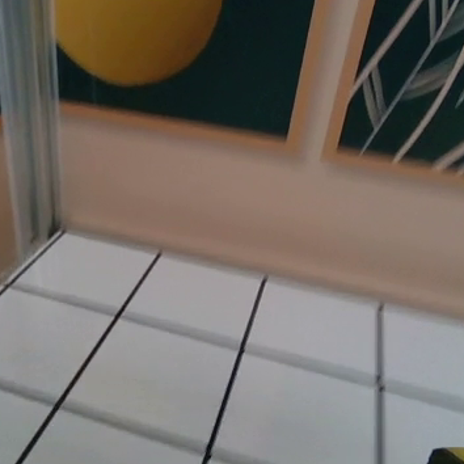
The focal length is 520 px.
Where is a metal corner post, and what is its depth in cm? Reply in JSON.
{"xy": [25, 95], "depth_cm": 45.9}
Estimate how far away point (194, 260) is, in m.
0.485
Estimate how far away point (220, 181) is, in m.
0.475
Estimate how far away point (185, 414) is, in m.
0.334
